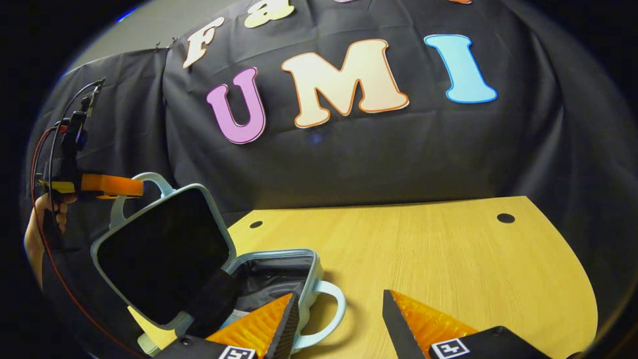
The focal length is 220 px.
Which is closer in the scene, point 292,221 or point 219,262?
point 219,262

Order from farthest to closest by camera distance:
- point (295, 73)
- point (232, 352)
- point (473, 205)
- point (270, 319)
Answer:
point (295, 73), point (473, 205), point (270, 319), point (232, 352)

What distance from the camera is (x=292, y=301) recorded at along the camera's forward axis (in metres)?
0.121

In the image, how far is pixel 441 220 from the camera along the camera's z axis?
0.539 metres

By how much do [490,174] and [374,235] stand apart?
0.474 m

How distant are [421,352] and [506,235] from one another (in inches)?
22.17

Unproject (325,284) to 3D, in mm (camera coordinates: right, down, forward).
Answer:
(9, 218, 346)

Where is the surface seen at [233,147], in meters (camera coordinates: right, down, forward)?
(-0.343, -0.155, 0.798)

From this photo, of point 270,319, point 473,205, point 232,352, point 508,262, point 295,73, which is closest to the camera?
point 232,352

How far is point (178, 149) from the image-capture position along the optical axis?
0.904m

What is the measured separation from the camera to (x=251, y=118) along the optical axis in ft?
2.380

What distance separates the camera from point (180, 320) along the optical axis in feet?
0.797

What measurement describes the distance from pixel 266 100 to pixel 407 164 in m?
0.545

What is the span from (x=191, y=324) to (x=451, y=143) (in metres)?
0.863

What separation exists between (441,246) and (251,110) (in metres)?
0.773

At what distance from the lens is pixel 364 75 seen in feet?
1.956

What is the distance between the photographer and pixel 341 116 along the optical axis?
2.146 feet

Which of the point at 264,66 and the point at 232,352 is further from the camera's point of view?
the point at 264,66

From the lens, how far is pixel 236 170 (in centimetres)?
83.3

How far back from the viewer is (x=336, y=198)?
0.754m

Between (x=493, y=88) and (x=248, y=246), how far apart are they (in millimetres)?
1007

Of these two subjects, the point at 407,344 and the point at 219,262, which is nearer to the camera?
the point at 407,344

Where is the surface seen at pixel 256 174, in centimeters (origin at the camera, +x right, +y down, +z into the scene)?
(-24.6, -2.5, 81.3)
